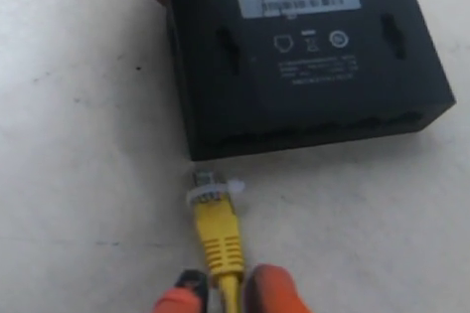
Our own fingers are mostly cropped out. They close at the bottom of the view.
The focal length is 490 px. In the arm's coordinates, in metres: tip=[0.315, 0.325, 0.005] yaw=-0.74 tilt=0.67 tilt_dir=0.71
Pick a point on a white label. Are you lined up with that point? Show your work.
White label: pixel (290, 3)
Where the gripper would land if it went straight down: (230, 304)
Offset right in the picture ≈ 0.018 m
Offset up in the picture ≈ 0.093 m
Picture right, in the arm's axes = (cos(yaw), sin(yaw)) = (cos(-0.74), sin(-0.74)) = (0.738, -0.674)
Picture up, in the arm's axes = (-sin(yaw), cos(yaw)) = (0.674, 0.738)
Move = offset right · picture right + offset up · picture up = 0.018 · (0.738, -0.674) + 0.093 · (0.674, 0.738) = (0.076, 0.057) m
Goal = tip + move = (0.315, 0.325) + (0.076, 0.057) = (0.391, 0.382) m
Length of the move = √(0.076² + 0.057²) = 0.095 m
Lined up (within 0.02 m)? 0.095 ≥ 0.02, so no
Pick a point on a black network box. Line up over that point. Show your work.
Black network box: pixel (314, 60)
Where the gripper would land if it went straight down: (230, 304)
Offset right in the picture ≈ 0.025 m
Offset up in the picture ≈ 0.073 m
Picture right, in the arm's axes = (cos(yaw), sin(yaw)) = (cos(-0.74), sin(-0.74)) = (0.738, -0.674)
Picture up, in the arm's axes = (-sin(yaw), cos(yaw)) = (0.674, 0.738)
Move = offset right · picture right + offset up · picture up = 0.025 · (0.738, -0.674) + 0.073 · (0.674, 0.738) = (0.068, 0.037) m
Goal = tip + move = (0.315, 0.325) + (0.068, 0.037) = (0.383, 0.362) m
Length of the move = √(0.068² + 0.037²) = 0.077 m
Lined up before moving (within 0.02 m)? 0.077 ≥ 0.02, so no
